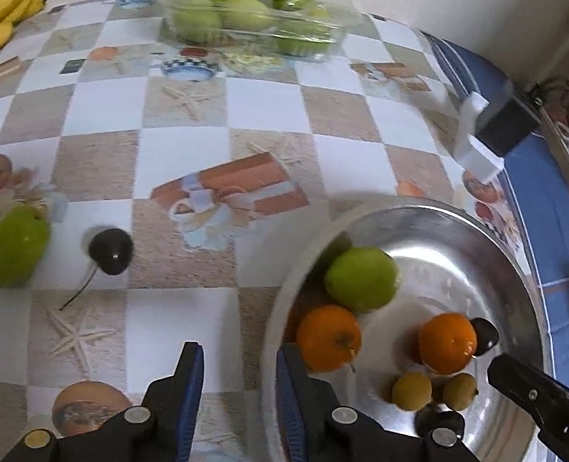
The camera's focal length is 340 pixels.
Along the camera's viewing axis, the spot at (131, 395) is 0.15 m out.
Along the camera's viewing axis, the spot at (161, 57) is 0.26 m out.
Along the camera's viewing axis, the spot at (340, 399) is 0.18 m out.
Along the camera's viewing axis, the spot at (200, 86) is 0.26 m out.
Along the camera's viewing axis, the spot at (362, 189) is 0.25 m out.
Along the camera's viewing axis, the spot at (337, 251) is 0.19 m out.
